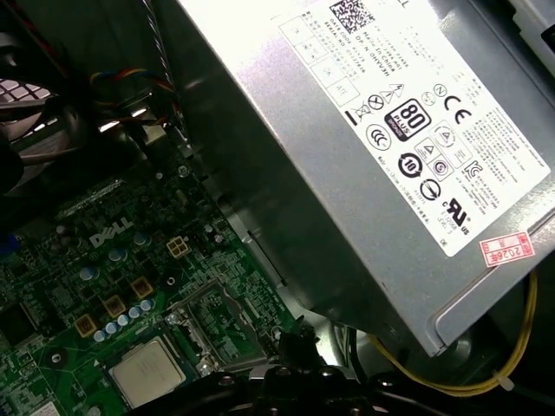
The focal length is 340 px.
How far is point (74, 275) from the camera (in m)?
0.205
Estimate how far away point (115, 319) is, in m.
0.203
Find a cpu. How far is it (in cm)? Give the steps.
Location: (148, 372)
Edges: (120, 389), (172, 357)
Span in pixels = √((172 − 120)² + (389 − 357)²) = 61 px
Physical span ≈ 3.3 cm
Distance = focal length × physical span / span in pixels = 340 × 3.3 / 61 = 18.4 cm
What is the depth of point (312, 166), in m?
0.088
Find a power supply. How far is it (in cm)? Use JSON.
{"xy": [390, 130], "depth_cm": 9.2}
